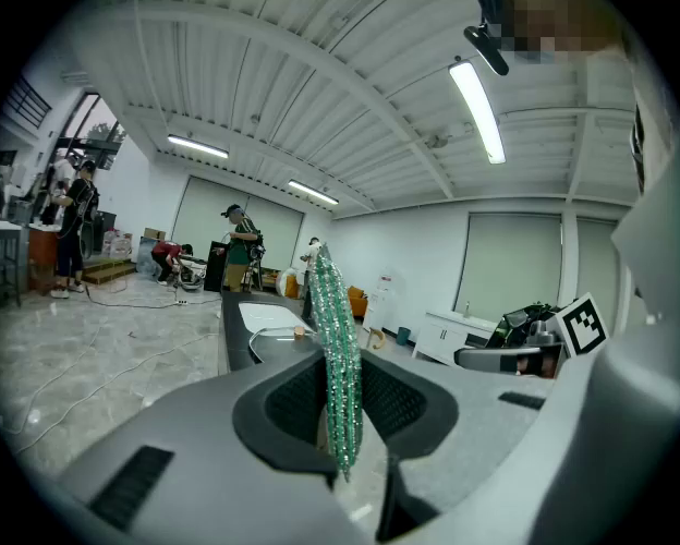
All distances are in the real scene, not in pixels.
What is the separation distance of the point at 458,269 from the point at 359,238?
258.2cm

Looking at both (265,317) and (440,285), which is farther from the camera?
(440,285)

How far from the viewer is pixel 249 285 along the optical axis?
3.816 m

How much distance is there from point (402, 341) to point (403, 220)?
8.293 ft

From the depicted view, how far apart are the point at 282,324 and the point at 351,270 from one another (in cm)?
358.6

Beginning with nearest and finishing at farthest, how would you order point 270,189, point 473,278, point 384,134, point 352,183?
point 384,134, point 473,278, point 352,183, point 270,189

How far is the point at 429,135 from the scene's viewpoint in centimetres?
131.1

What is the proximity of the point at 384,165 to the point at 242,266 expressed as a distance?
8.934ft

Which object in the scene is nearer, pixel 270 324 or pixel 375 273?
pixel 270 324

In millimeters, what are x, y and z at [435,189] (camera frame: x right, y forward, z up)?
(1837, 2707, 1610)

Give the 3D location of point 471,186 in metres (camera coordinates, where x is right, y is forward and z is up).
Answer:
(2.302, 2.231, 1.503)

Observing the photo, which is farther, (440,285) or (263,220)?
(263,220)

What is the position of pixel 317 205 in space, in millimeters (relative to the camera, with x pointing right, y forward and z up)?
(-713, 4995, 2143)

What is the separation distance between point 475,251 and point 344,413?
3166 millimetres

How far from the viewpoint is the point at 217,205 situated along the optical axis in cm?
348.7

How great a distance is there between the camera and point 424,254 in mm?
2942

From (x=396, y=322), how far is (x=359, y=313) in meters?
0.857

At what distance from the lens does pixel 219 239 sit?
12.057 ft

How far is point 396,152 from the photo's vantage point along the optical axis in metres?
2.026

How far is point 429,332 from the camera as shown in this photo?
2.135 metres

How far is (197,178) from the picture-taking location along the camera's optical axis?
301.2 centimetres

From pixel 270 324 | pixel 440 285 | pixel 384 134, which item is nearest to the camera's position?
pixel 270 324

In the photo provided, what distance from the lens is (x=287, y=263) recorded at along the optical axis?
16.098 ft
